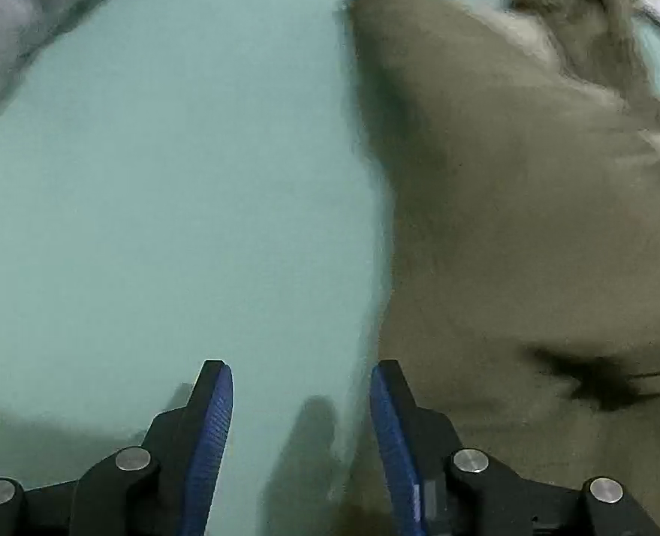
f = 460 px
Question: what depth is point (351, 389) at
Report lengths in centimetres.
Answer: about 16.1 cm

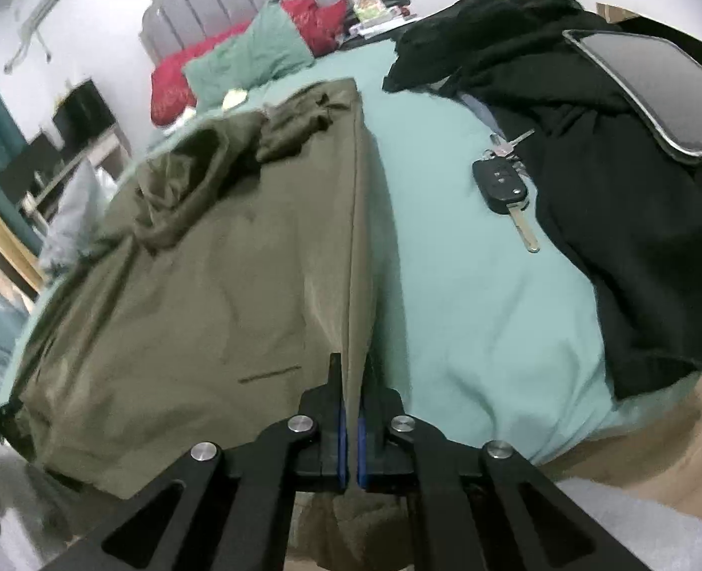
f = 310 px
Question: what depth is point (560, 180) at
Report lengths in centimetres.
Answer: about 18.7 cm

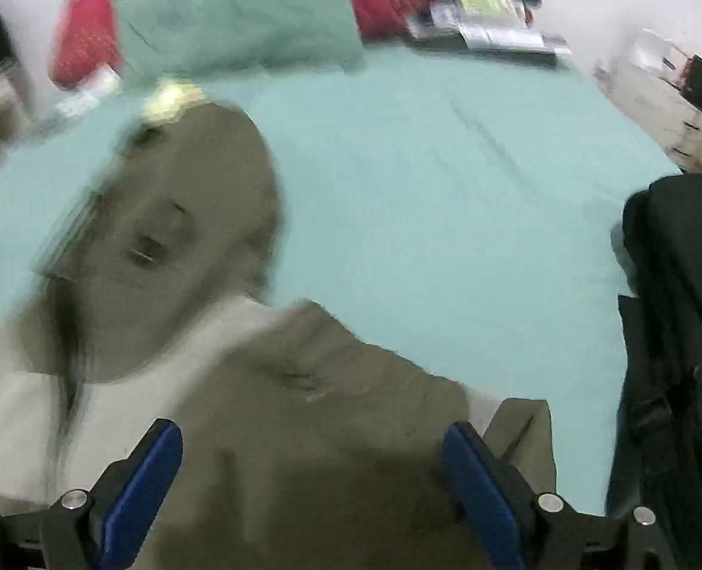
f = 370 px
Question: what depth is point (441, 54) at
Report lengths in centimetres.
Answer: about 64.6 cm

